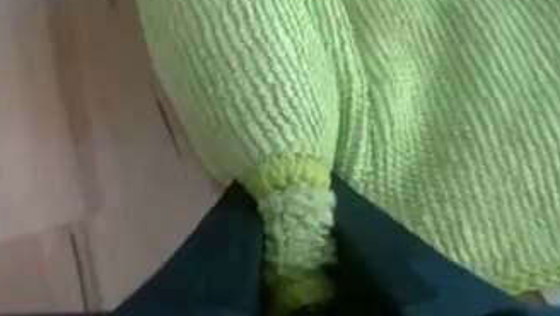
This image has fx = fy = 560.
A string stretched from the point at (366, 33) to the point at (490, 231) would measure 5.3 centimeters.
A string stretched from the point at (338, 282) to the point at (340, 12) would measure 7.3 centimeters.
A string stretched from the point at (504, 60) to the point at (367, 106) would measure 3.6 centimeters.
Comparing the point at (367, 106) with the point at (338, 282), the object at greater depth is the point at (367, 106).
